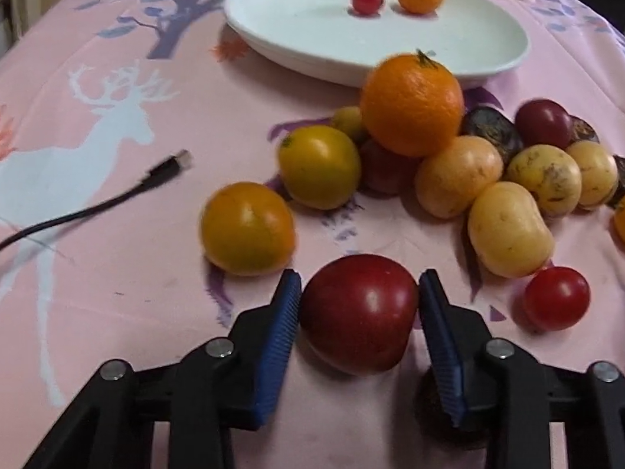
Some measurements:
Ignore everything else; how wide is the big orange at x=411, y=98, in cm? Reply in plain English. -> The physical width of the big orange at x=411, y=98 comes out to 4.5 cm.
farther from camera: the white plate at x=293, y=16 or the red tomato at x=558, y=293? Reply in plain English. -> Of the two, the white plate at x=293, y=16 and the red tomato at x=558, y=293, the farther is the white plate.
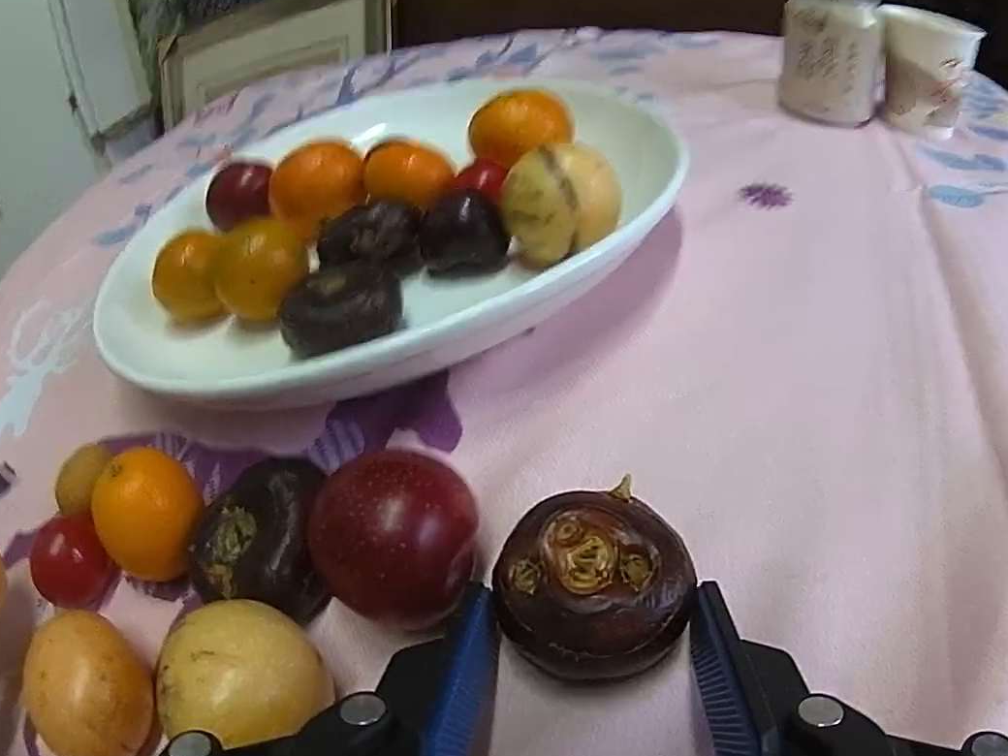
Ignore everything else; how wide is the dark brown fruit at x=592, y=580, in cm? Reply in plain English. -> The physical width of the dark brown fruit at x=592, y=580 comes out to 3.9 cm.
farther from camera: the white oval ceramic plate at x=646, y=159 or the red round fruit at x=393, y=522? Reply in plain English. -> Of the two, the white oval ceramic plate at x=646, y=159 and the red round fruit at x=393, y=522, the farther is the white oval ceramic plate.
